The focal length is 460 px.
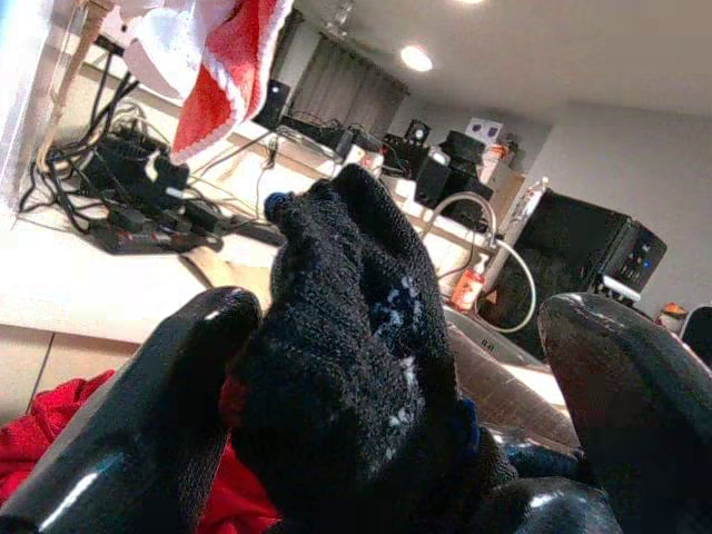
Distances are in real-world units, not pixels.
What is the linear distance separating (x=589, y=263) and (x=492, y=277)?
0.825 feet

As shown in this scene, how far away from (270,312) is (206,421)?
0.022m

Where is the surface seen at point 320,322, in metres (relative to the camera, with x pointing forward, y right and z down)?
(0.066, -0.006, 0.007)

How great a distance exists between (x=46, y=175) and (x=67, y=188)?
0.157 metres

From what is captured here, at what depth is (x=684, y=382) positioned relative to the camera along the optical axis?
0.063m

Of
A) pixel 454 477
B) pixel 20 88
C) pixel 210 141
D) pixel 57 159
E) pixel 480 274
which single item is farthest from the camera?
pixel 480 274

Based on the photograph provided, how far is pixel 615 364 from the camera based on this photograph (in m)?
0.073

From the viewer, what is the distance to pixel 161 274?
612mm

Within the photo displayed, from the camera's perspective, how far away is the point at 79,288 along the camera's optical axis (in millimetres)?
479

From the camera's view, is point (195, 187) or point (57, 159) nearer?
point (57, 159)

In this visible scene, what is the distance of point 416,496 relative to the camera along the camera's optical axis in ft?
0.240

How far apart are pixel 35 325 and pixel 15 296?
3.4 centimetres

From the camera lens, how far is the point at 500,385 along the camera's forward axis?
58.9 centimetres

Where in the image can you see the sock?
(346, 335)

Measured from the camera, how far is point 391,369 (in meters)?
0.073

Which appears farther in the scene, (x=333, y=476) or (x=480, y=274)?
(x=480, y=274)

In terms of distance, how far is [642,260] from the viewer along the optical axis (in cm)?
117.1

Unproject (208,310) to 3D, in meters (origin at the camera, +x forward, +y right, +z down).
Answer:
(0.080, -0.027, 0.006)
